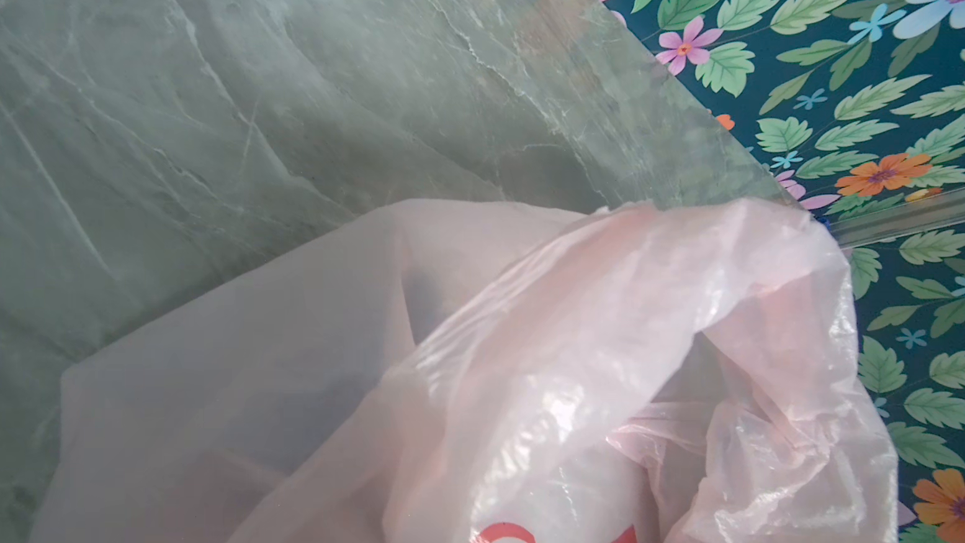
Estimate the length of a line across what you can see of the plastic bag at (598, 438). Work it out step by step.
Real span ≈ 33.4 cm
Endpoints: (63, 438), (888, 438)
Span in the image = 888 − 63 = 825 px
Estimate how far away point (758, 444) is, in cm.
21.9
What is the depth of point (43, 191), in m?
0.138
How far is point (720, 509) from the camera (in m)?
0.227
